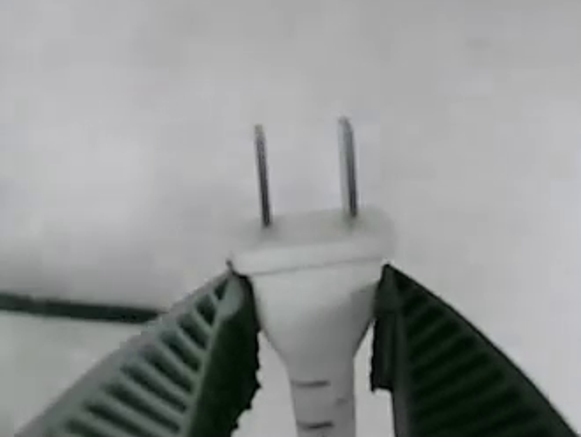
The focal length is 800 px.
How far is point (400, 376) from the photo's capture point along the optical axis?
10.5 centimetres

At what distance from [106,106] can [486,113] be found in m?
0.068

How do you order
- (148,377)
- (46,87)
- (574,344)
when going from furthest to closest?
(574,344)
(46,87)
(148,377)

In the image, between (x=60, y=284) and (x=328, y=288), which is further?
(x=60, y=284)

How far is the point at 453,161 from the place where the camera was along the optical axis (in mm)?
150

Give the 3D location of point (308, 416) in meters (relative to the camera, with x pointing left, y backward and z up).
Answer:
(-0.003, -0.130, -0.031)

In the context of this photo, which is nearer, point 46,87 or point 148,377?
point 148,377

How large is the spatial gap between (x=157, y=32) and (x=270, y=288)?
0.047 metres

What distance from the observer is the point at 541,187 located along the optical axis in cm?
15.5

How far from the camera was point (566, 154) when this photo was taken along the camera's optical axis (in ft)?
0.496

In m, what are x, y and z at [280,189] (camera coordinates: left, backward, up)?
(0.002, -0.152, 0.006)

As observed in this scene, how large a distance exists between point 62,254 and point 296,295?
5.8 cm

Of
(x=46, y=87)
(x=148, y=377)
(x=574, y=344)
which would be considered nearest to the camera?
(x=148, y=377)

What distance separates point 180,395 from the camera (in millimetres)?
99

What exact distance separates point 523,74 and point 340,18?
0.116 feet

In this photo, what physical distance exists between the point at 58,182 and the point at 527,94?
87mm

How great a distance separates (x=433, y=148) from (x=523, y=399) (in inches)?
2.35

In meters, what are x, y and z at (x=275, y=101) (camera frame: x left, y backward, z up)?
(0.003, -0.140, 0.021)

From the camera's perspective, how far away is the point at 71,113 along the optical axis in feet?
0.458

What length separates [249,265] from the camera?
0.119m

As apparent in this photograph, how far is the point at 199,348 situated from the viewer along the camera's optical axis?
0.110m

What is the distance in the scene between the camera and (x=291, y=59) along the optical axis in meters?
0.136

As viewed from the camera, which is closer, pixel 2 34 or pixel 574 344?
pixel 2 34
